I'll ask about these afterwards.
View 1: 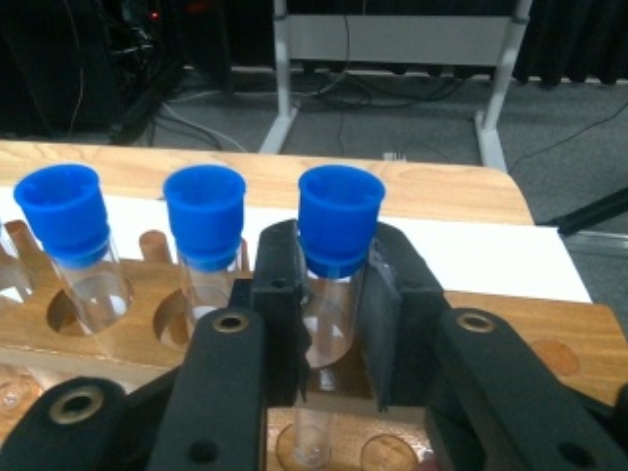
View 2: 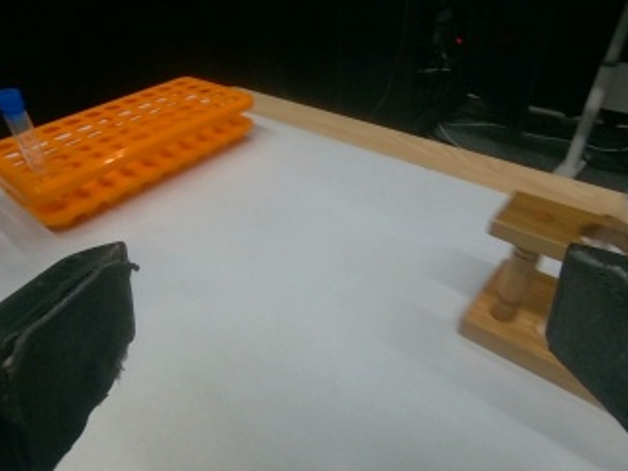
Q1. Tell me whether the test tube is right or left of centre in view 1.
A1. left

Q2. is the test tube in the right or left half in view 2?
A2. left

